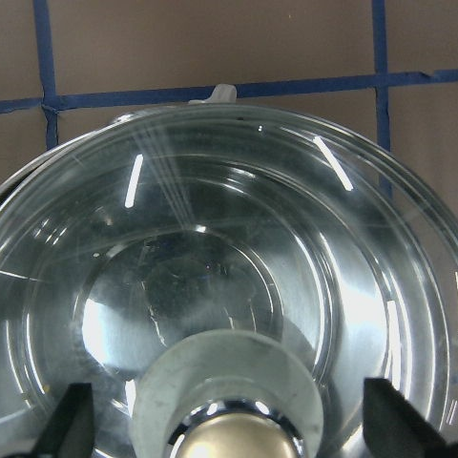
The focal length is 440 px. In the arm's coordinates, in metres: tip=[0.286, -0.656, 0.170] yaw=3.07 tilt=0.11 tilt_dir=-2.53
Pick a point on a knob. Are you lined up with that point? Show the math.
Knob: at (233, 445)
Going straight down, the gripper lands at: (225, 391)
Gap right in the image ≈ -0.003 m
Gap up in the image ≈ -0.003 m
Image right, in the arm's axes = (cos(yaw), sin(yaw)) = (cos(3.07), sin(3.07)) = (-0.997, 0.072)
Image up, in the arm's axes = (-sin(yaw), cos(yaw)) = (-0.072, -0.997)
Move = gap right × image right + gap up × image up = -0.003 × (-0.997, 0.072) + (-0.003) × (-0.072, -0.997) = (0.003, 0.003) m
Goal = tip + move = (0.286, -0.656) + (0.003, 0.003) = (0.289, -0.653) m
Length of the move = √(0.003² + 0.003²) = 0.004 m
Lined up (within 0.02 m)? 0.004 < 0.02, so yes
